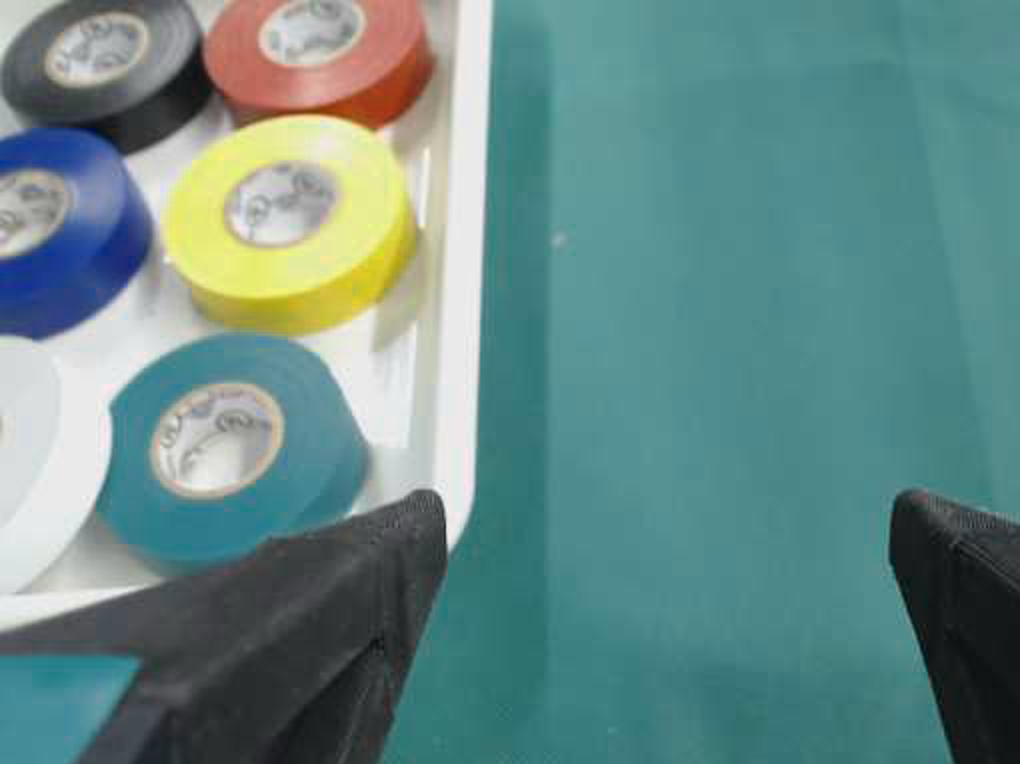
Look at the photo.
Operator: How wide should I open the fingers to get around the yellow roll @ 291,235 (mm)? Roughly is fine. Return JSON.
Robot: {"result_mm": 72}
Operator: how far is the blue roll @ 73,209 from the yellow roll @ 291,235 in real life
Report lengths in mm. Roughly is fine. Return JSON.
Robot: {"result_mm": 67}
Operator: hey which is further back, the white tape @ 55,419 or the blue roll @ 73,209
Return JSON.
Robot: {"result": "blue roll"}
